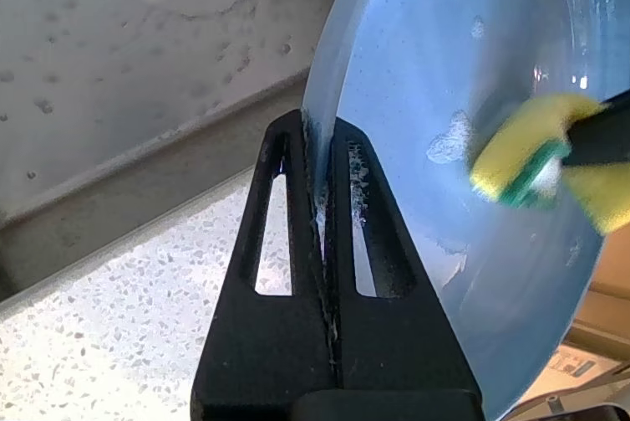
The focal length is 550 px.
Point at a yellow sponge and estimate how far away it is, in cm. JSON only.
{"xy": [516, 172], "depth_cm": 21.0}
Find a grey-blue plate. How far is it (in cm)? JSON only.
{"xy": [486, 12], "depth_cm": 20.2}
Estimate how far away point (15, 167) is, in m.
0.449
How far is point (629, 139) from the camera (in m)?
0.186
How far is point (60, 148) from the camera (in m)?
0.462
